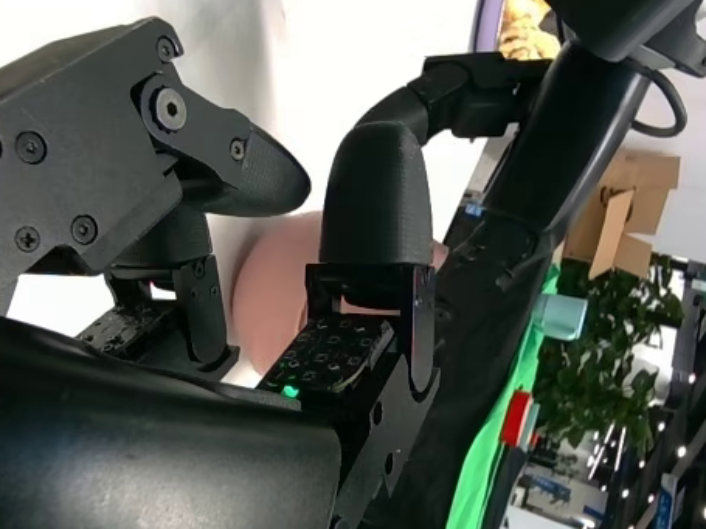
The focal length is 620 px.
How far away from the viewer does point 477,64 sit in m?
0.291

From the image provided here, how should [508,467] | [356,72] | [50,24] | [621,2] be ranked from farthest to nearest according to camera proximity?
[508,467] → [356,72] → [50,24] → [621,2]

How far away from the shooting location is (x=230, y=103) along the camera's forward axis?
31.6 centimetres

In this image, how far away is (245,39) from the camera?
31.4cm

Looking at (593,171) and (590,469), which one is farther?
(590,469)

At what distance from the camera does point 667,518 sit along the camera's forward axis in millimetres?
5743

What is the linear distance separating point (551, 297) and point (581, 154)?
92.0cm

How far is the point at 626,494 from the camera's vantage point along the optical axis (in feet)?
19.448

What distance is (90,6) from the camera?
0.719 ft

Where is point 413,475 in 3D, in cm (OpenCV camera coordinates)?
(10.4, 36.5, 104.4)

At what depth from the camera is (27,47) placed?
198mm

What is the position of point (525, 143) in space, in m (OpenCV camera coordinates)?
(0.076, -0.053, 0.270)

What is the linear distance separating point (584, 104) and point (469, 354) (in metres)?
0.841

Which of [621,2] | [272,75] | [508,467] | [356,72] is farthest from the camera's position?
[508,467]

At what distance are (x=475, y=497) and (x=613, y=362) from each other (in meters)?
2.801

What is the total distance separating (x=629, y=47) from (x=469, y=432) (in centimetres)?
93.1

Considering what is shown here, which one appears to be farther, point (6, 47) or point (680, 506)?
point (680, 506)

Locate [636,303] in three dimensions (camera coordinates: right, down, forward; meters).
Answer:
(1.651, 0.227, 3.531)

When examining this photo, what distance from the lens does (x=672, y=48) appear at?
235 mm

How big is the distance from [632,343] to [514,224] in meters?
3.723

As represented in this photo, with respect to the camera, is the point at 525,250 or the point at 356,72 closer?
the point at 525,250

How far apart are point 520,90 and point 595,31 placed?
0.371 feet

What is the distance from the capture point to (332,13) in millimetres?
397
